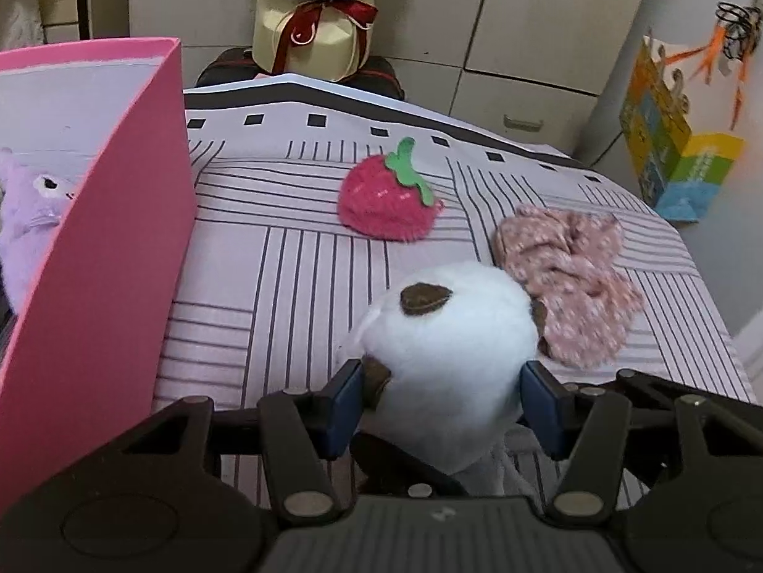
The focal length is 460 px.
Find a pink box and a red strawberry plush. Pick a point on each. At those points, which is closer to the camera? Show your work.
Pink box: at (96, 265), depth ≈ 11.4 cm
Red strawberry plush: at (389, 197), depth ≈ 25.9 cm
Comparison: 11.4 < 25.9
Closer to the camera: pink box
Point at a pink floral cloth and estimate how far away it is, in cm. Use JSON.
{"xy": [571, 277], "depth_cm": 23.8}
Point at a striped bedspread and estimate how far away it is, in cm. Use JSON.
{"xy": [287, 277], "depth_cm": 24.0}
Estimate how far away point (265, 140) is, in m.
0.328
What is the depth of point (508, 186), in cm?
36.3
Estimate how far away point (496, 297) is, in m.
0.144
